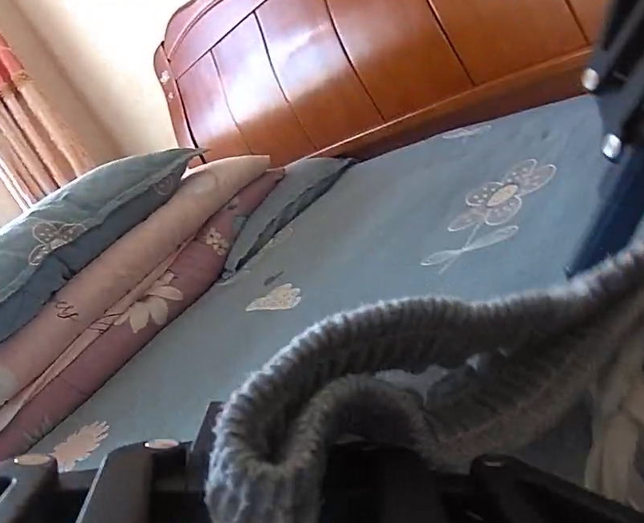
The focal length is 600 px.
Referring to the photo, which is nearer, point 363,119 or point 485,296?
point 485,296

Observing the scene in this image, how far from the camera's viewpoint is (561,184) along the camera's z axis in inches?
26.80

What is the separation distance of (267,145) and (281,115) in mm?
130

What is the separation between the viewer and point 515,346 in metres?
0.120

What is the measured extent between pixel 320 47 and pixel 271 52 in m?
0.183

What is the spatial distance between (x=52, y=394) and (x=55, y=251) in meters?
0.268

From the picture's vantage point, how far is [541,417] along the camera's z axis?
0.413 feet

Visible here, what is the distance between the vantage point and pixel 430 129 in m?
1.182

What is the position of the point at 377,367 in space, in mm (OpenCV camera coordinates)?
(10, 19, 107)

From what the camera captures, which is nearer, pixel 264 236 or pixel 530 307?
pixel 530 307

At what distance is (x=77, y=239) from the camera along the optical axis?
107.0 centimetres

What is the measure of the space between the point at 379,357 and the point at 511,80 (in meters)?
0.998

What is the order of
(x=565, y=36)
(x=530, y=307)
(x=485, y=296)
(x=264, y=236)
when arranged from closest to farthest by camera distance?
(x=530, y=307)
(x=485, y=296)
(x=565, y=36)
(x=264, y=236)

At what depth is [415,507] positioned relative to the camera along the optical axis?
0.259 feet

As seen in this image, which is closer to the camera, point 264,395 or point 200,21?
point 264,395

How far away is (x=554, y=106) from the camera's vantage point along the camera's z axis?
36.64 inches

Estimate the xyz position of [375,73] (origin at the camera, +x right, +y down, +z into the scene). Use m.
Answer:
(0.119, -0.398, 1.218)

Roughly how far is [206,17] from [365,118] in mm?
632

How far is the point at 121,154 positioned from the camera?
2674 mm

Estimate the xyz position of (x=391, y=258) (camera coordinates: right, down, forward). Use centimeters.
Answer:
(9.2, -0.4, 79.3)

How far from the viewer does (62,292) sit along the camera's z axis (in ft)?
3.431

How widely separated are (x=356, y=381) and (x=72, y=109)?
2791 mm

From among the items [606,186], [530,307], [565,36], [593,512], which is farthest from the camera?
[565,36]
